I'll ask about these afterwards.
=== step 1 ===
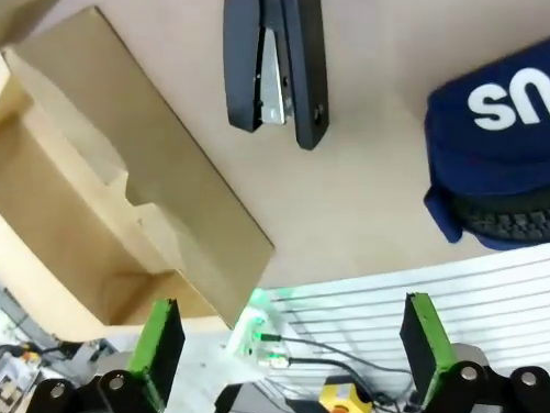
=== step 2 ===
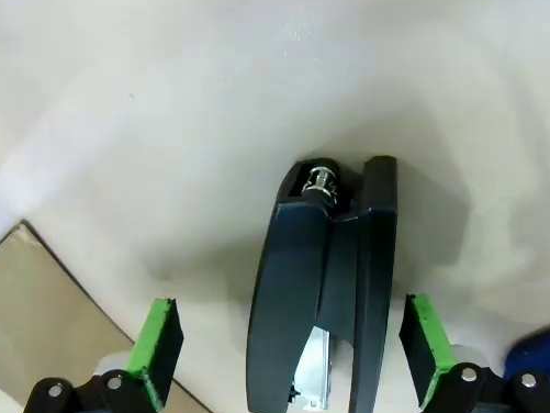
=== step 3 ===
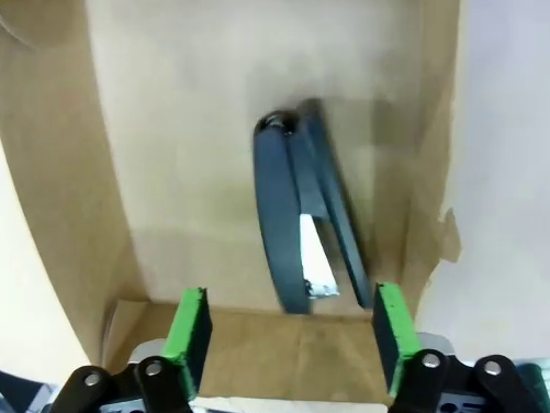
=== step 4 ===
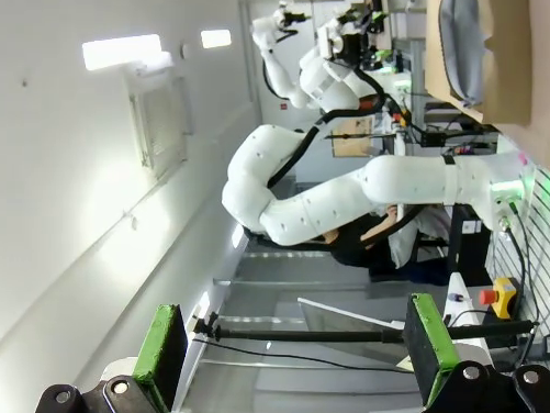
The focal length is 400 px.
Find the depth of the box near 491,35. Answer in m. Looks like 0.471 m.
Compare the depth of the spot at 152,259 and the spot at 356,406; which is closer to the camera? That's the spot at 152,259.
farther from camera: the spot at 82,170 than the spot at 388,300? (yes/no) no
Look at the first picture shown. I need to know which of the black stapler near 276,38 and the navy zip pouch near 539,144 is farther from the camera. The black stapler.
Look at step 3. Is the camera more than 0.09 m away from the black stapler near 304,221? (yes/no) yes
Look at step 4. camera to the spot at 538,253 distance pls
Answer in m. About 0.738 m from the camera.
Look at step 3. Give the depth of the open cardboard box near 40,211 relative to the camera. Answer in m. Approximately 0.177 m.
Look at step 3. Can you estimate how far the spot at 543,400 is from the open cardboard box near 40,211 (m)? It's about 0.613 m.
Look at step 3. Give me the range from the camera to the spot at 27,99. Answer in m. It's 0.162 m away.
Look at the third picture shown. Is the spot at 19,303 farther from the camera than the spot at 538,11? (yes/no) yes
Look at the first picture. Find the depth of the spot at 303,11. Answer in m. I'd say 0.180 m.
